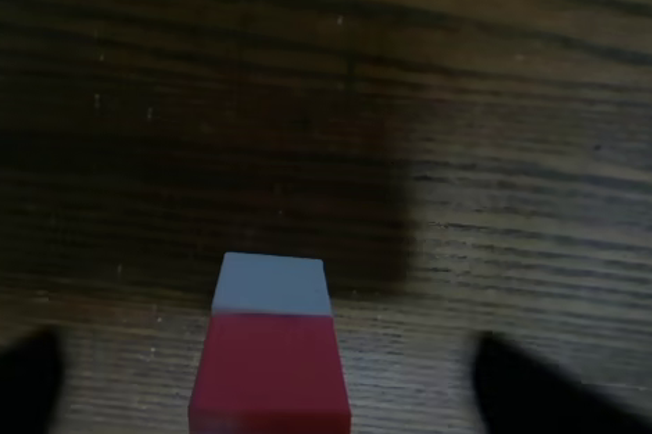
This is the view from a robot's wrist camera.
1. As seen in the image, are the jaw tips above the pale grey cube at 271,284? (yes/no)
No.
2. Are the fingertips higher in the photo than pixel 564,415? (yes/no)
Yes.
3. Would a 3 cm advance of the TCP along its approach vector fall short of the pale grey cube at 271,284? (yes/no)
No
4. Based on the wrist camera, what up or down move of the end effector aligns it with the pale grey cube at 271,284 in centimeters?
0.9 cm up in the wrist view.
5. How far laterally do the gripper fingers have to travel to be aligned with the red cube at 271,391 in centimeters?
0.2 cm right, roughly.
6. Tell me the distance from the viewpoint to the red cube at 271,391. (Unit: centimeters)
Estimated at 7.3 cm.
